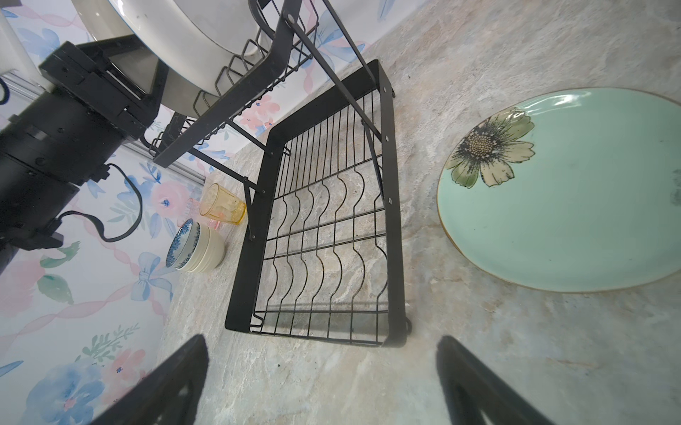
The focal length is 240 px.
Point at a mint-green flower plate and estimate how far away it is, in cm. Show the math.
Location: (571, 206)
Edges: (558, 91), (558, 291)
Apparent size = 291 − 91 = 200 px
Actual size ≈ 19.3 cm
Distance = focal length × actual size ÷ apparent size = 240 × 19.3 ÷ 200 = 23.2 cm
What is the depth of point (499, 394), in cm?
6.3
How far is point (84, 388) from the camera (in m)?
0.588
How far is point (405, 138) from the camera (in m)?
0.385
